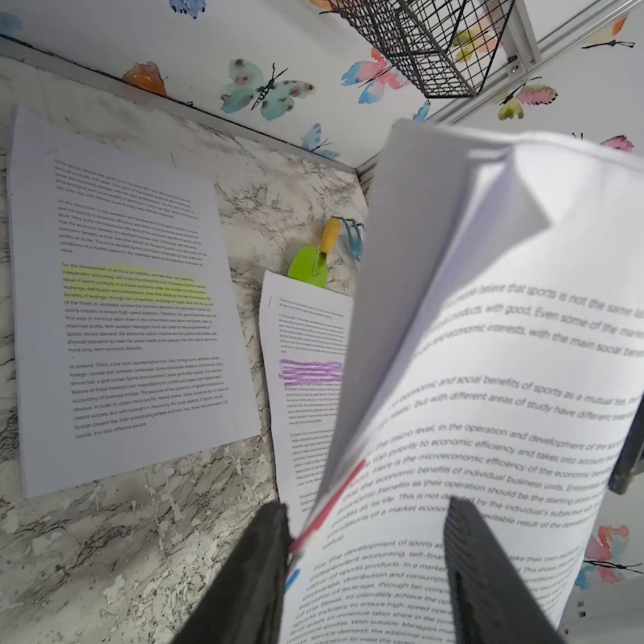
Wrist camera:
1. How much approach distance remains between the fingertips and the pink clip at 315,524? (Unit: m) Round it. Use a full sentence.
Ignoring sideways offset, the pink clip at 315,524 is ahead of the fingertips along the gripper's axis by 0.01m.
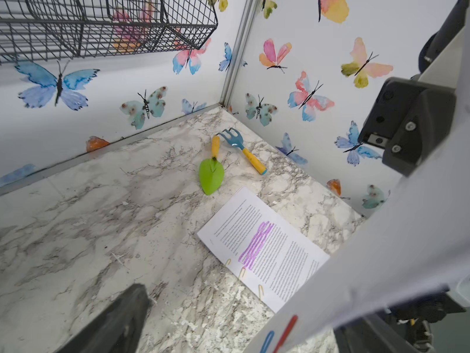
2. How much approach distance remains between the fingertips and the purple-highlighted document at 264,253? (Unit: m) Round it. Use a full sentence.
Ignoring sideways offset, the purple-highlighted document at 264,253 is ahead of the fingertips along the gripper's axis by 0.28m.
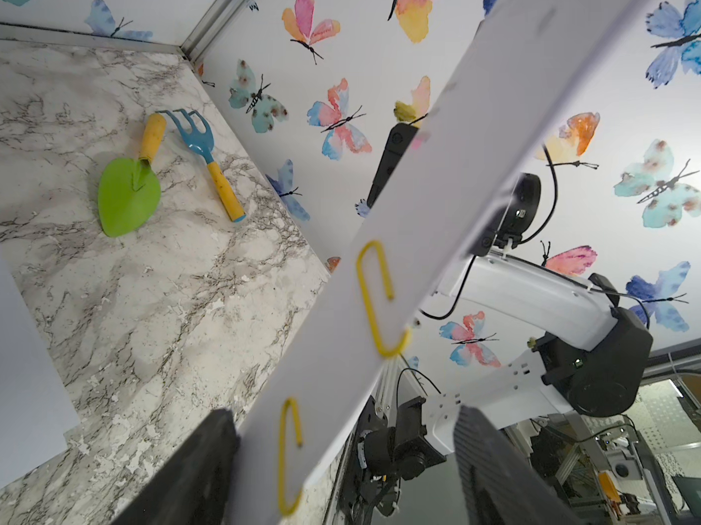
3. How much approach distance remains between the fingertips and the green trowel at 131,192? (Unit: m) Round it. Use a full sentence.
Ignoring sideways offset, the green trowel at 131,192 is ahead of the fingertips along the gripper's axis by 0.34m.
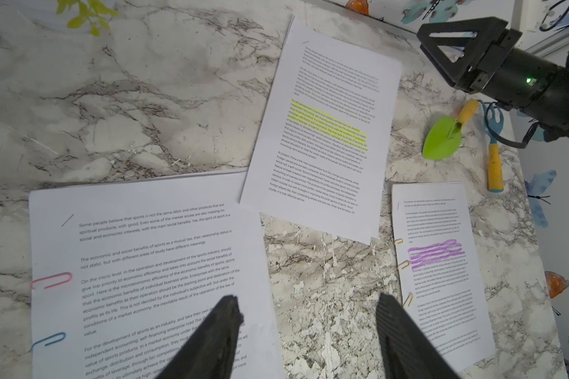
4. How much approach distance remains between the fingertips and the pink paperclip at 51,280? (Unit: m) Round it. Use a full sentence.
Ignoring sideways offset, the pink paperclip at 51,280 is ahead of the fingertips along the gripper's axis by 0.09m.
